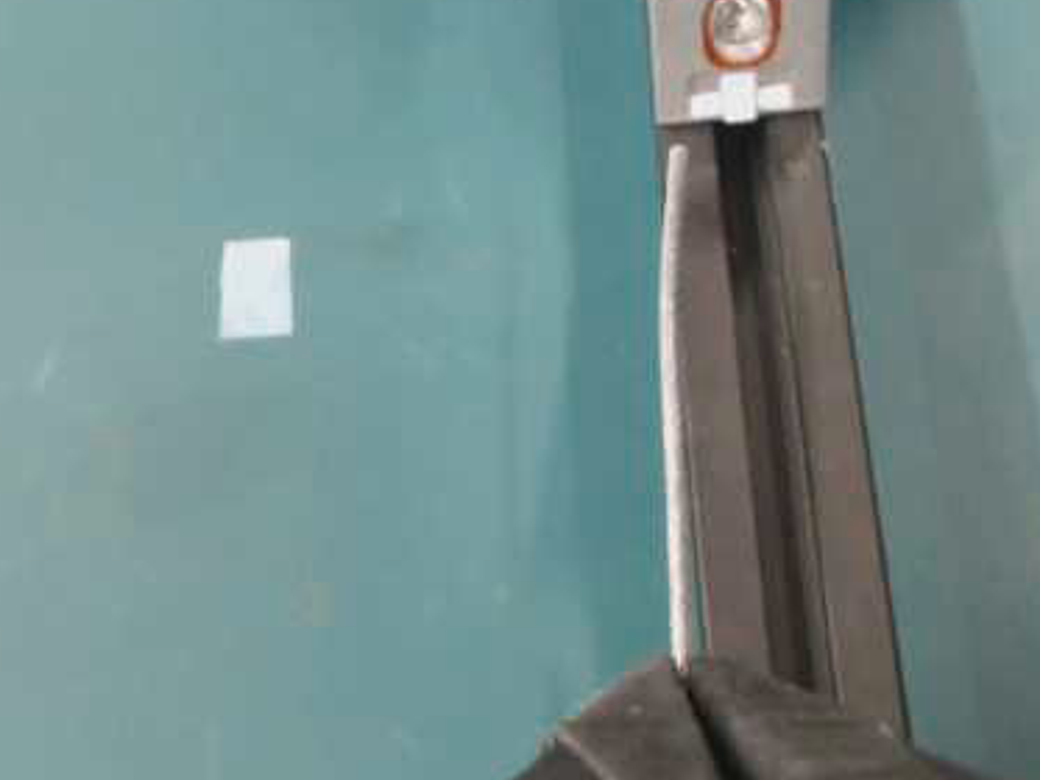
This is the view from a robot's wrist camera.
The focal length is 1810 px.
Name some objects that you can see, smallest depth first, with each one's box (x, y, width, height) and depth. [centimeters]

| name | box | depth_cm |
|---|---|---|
| dark aluminum extrusion rail | [661, 111, 245, 624] | 19.8 |
| white tape piece | [220, 237, 76, 103] | 26.5 |

